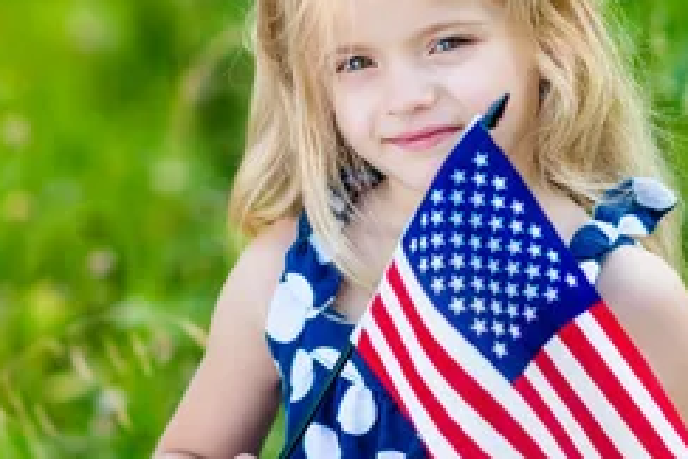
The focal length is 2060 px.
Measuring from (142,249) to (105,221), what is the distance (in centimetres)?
13

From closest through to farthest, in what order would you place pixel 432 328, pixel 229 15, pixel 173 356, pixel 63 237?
pixel 432 328
pixel 173 356
pixel 63 237
pixel 229 15

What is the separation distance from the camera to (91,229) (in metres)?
3.65

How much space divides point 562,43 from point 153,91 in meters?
2.50

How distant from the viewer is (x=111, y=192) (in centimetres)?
371

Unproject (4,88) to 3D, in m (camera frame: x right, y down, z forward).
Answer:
(-0.65, -0.27, 3.92)

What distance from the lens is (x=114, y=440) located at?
2976 mm

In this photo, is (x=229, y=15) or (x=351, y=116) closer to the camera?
(x=351, y=116)

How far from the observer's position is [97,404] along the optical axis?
9.92 ft

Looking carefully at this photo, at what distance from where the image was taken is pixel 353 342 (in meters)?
1.78

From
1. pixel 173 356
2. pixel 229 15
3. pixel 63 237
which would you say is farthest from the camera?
pixel 229 15

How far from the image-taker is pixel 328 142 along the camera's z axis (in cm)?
193

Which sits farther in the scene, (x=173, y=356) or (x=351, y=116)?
(x=173, y=356)

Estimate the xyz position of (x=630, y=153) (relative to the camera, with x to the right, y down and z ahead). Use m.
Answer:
(0.27, -0.07, 1.95)

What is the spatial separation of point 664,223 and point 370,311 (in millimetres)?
362

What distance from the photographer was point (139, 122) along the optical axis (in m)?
4.16

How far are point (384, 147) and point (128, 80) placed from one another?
2.59m

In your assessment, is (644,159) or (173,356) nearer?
(644,159)

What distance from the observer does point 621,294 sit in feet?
5.93

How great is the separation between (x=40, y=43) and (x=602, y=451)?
271cm

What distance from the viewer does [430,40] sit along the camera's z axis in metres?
1.80

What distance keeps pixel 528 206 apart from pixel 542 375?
0.15 metres

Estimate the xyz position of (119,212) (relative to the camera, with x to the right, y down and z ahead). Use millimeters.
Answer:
(-397, -30, 3649)
